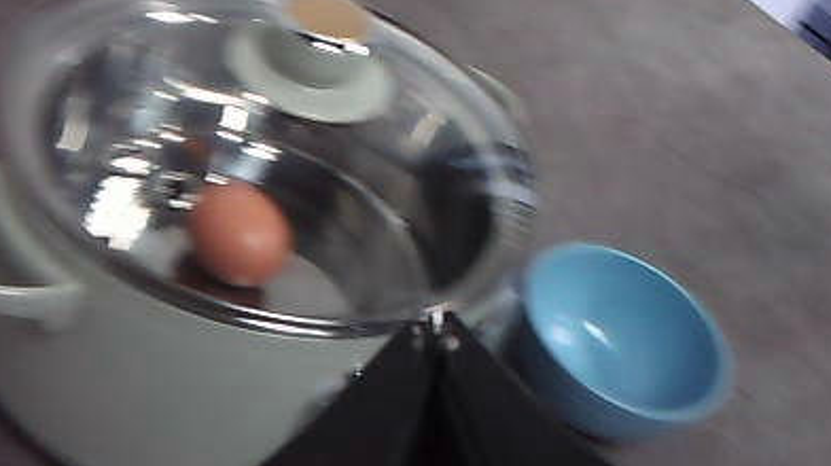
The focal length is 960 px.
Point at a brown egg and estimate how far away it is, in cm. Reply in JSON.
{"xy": [240, 231], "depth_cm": 46.7}
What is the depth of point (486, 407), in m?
0.10
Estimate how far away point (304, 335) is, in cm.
34.1
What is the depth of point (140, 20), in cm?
46.3
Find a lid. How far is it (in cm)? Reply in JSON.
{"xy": [160, 85], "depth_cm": 47.7}
